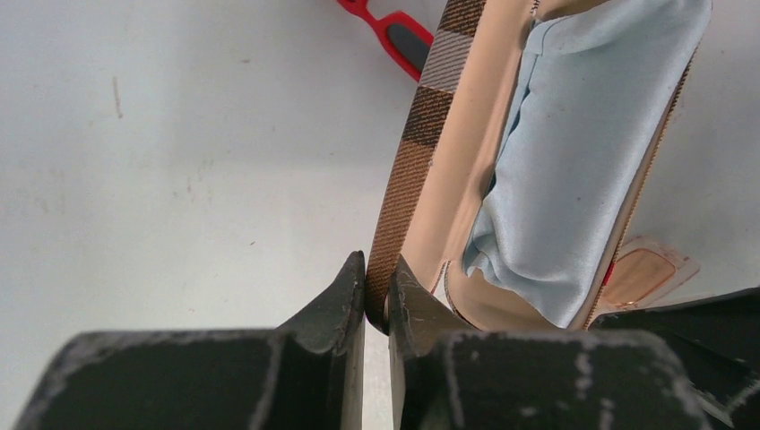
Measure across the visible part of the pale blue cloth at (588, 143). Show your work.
Physical span ≈ 5.3 cm
Opposite edges: (510, 108), (638, 165)
Apparent span = sqrt((638 - 510)^2 + (165 - 108)^2) = 140 px
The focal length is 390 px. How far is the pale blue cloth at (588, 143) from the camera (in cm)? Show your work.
Distance = focal length * physical span / apparent span = 390 * 5.3 / 140 = 14.8 cm
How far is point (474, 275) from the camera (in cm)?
17.5
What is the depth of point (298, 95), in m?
0.253
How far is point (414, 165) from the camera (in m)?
0.111
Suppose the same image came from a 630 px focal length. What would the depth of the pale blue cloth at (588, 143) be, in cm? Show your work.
Distance = focal length * physical span / apparent span = 630 * 5.3 / 140 = 23.9 cm
